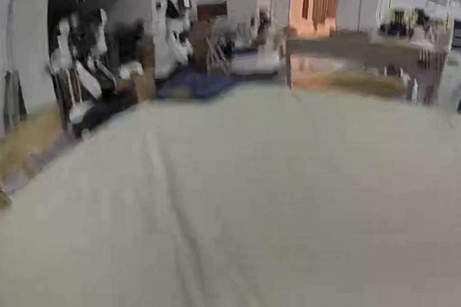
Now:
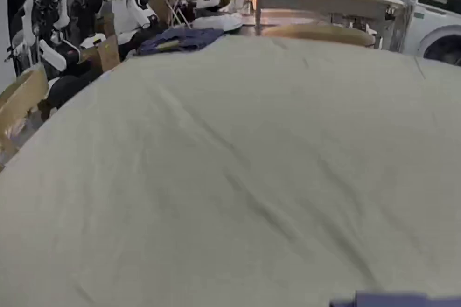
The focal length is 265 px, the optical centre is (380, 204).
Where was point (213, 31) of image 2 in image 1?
[231, 79]
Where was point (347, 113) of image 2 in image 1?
[354, 206]
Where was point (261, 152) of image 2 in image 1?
[234, 269]
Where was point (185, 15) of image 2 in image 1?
[224, 54]
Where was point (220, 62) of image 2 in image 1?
[226, 121]
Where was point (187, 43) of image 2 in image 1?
[199, 93]
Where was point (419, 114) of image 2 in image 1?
[448, 202]
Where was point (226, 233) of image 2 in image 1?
out of view
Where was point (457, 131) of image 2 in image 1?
out of view
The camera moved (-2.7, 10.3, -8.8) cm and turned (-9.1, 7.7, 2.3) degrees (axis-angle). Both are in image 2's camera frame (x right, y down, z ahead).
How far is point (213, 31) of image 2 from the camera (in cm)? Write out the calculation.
Same point in image 1: (231, 79)
Lens distortion: too large to triangulate
Depth by eye ≈ 68.2 cm
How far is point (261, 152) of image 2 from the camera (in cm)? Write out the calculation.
Same point in image 1: (234, 269)
Lens distortion: too large to triangulate
Depth by eye ≈ 31.7 cm
